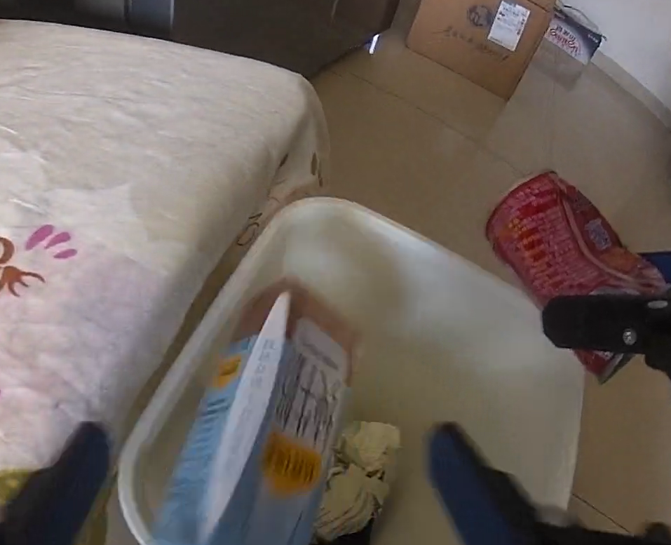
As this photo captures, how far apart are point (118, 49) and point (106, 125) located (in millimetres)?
97

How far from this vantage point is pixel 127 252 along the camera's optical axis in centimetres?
14.8

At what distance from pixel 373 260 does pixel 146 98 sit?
170 millimetres

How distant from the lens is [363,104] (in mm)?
808

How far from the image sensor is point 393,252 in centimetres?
26.9

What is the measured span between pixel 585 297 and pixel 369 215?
0.502 feet

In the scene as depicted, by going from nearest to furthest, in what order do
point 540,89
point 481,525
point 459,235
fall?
point 481,525 < point 459,235 < point 540,89

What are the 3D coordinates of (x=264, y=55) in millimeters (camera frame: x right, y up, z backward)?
(-90, 313, -557)

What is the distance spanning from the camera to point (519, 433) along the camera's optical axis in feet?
0.881

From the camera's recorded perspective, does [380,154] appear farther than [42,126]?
Yes

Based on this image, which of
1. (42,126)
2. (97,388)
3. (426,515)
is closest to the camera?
(97,388)

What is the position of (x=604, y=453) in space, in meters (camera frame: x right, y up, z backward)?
(0.435, -0.263, -0.535)

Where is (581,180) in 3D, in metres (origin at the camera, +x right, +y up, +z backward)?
(0.628, 0.240, -0.947)

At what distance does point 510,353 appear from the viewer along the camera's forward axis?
0.282m

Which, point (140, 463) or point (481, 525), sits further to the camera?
point (140, 463)

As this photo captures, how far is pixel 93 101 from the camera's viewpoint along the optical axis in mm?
199

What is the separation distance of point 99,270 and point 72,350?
0.033m

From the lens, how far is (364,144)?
727mm

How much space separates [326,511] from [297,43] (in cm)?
65.1

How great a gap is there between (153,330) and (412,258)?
172mm

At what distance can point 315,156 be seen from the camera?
0.269 meters

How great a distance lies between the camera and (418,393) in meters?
0.367

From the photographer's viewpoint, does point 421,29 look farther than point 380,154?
Yes
